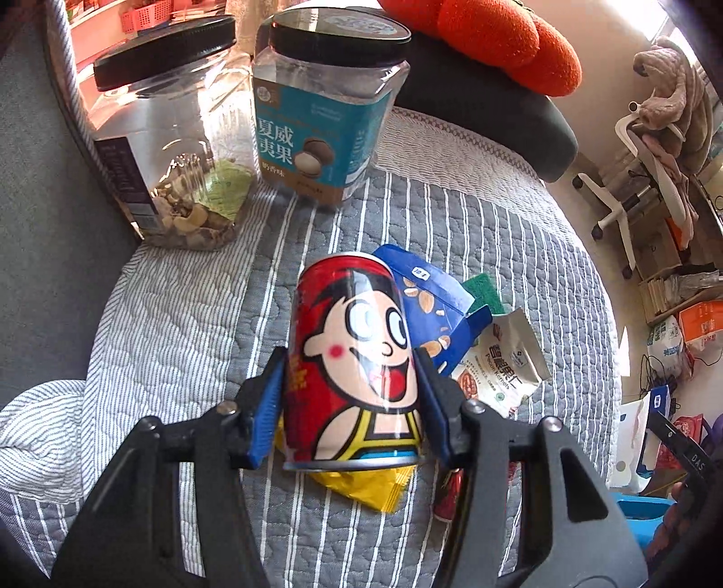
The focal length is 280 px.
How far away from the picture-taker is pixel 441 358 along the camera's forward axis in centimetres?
16.5

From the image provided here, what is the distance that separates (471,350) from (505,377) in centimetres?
3.7

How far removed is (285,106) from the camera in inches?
5.96

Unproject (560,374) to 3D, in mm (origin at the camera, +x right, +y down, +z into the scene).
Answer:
(236, 100, 233)

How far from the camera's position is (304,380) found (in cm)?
9.1

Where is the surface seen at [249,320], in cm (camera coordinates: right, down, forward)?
(-7.2, 2.6, 19.2)

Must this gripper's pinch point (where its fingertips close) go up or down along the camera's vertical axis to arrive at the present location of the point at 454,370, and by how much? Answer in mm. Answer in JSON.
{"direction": "down", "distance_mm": 26}

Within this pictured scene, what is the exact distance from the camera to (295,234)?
226 mm

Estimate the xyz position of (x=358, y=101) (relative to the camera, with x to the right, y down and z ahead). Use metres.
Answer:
(0.005, -0.107, 0.138)

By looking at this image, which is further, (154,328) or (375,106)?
(154,328)

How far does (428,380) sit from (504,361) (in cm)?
12.8

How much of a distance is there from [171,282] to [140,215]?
0.06m

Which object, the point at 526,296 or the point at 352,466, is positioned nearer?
the point at 352,466

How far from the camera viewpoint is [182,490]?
13.0 centimetres

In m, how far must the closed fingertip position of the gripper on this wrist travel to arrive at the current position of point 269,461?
0.10

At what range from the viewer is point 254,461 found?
0.06m

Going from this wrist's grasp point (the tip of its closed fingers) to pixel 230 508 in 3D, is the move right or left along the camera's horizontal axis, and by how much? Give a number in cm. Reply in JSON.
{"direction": "left", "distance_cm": 2.5}

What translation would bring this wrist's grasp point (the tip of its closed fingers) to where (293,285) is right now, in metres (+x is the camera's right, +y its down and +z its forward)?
(-0.042, -0.034, 0.080)

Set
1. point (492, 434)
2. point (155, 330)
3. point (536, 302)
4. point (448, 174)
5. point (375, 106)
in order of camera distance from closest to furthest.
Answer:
1. point (492, 434)
2. point (375, 106)
3. point (155, 330)
4. point (536, 302)
5. point (448, 174)

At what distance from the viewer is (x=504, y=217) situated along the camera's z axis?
11.10 inches

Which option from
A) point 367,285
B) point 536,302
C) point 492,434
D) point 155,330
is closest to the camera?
point 492,434

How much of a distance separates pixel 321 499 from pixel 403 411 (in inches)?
5.26

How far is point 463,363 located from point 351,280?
123mm

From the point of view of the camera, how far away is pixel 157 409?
150mm

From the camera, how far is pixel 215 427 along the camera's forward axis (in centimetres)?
6.6

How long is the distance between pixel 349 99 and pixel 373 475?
0.765ft

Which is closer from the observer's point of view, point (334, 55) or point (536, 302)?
point (334, 55)
